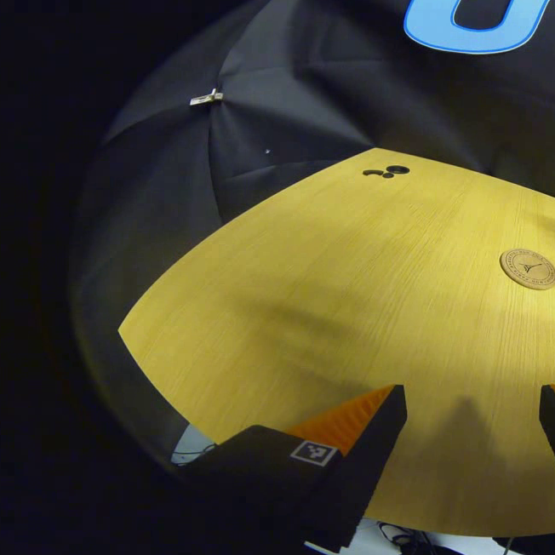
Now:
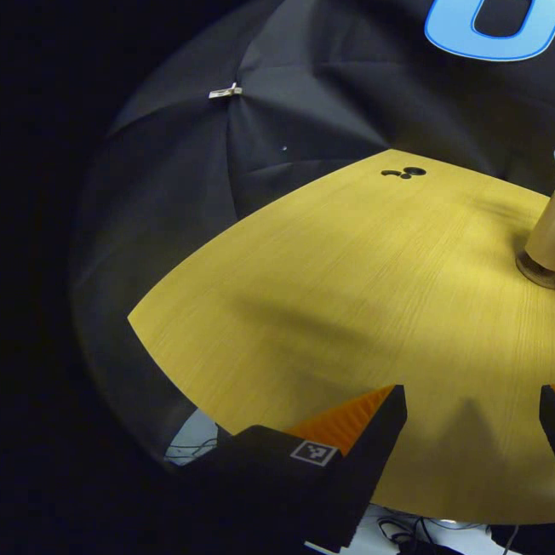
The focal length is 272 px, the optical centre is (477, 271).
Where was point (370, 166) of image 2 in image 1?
[353, 166]
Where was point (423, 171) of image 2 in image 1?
[406, 169]
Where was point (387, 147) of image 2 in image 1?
[371, 146]
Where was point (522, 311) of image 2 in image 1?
[507, 312]
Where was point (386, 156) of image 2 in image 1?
[369, 155]
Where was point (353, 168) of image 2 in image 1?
[336, 169]
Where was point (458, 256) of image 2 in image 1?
[440, 256]
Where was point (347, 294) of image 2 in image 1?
[325, 300]
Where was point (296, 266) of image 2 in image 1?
[275, 271]
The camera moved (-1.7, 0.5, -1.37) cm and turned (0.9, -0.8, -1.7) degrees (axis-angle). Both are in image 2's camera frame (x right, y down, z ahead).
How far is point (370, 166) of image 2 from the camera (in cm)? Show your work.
In image 1: (353, 166)
Lens distortion: too large to triangulate
Estimated depth ≈ 53.4 cm
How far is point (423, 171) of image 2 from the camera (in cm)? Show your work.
In image 1: (406, 169)
Lens distortion: too large to triangulate
Estimated depth ≈ 58.0 cm
